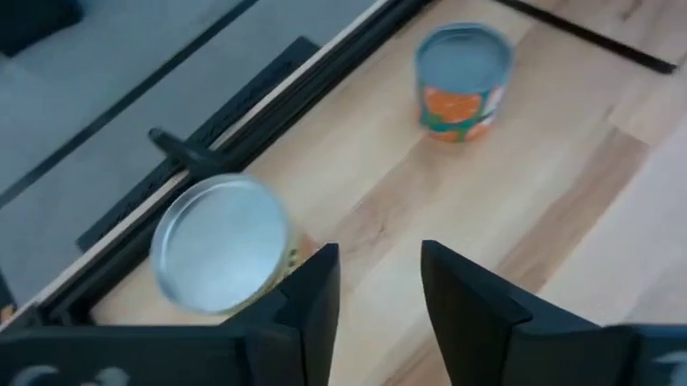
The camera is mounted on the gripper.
Input: Tell me how much more distant the spot at (215, 42) is than the silver-topped can seen at (222, 243). In mm, please.
Output: 1141 millimetres
Input: What is the distance between the camera and the spot at (327, 261)? In mm, please.
Output: 90 millimetres
Input: Using depth, how far is the spot at (323, 25) from the silver-topped can seen at (222, 243)? In mm, please.
Output: 1259 millimetres
Input: What's the camera's distance to the spot at (323, 25)? In mm, please.
Output: 1259 millimetres
Input: Compare the depth of the spot at (42, 24) and the spot at (384, 180). Which is farther?
Output: The spot at (42, 24)
Input: nearer the camera? the spot at (478, 366) or the spot at (18, 234)
Output: The spot at (478, 366)
